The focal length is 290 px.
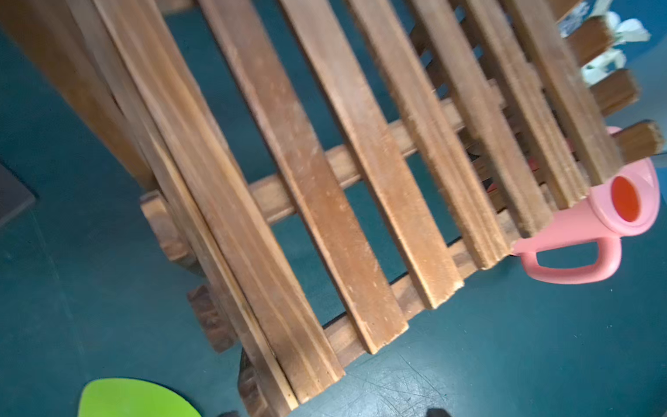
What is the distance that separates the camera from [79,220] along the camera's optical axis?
238mm

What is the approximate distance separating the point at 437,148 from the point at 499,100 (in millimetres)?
44

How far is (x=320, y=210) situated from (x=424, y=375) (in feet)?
0.86

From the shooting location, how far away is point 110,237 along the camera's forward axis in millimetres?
241

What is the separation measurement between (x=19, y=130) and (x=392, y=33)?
296 mm

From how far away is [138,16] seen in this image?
99 millimetres

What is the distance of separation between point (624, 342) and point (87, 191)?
0.64 m

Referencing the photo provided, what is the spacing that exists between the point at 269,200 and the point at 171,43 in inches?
2.21

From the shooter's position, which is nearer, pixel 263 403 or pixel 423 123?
pixel 263 403

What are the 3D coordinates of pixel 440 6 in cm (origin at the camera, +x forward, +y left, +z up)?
(13.7, -4.7, 8.1)

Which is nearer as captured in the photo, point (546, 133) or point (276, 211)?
point (276, 211)

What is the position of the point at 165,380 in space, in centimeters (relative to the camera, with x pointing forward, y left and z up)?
(22.7, 13.7, -13.1)

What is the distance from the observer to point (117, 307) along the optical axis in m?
0.23

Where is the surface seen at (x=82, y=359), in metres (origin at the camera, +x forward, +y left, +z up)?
(0.215, 0.192, -0.108)

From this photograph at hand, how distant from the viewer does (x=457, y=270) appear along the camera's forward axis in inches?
4.84

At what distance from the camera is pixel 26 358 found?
207 mm

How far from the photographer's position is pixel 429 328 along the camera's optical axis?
0.30 metres

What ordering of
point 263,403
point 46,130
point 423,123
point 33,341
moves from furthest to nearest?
point 46,130
point 33,341
point 423,123
point 263,403

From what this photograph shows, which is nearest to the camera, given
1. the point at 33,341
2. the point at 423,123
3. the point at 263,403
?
the point at 263,403

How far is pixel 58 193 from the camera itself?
0.784 ft

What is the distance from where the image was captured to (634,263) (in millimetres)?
420

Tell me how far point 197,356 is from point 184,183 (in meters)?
0.20
